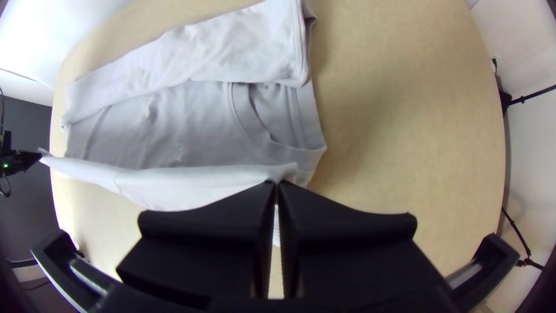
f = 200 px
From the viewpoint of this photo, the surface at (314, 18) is 8.3 in away.
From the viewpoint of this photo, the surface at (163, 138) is 8.6 in away.
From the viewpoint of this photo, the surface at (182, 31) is 8.5 in away.
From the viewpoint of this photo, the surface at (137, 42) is 10.4 in away.
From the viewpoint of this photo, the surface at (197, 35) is 8.4 in away.
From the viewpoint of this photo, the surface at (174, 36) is 8.4 in away.
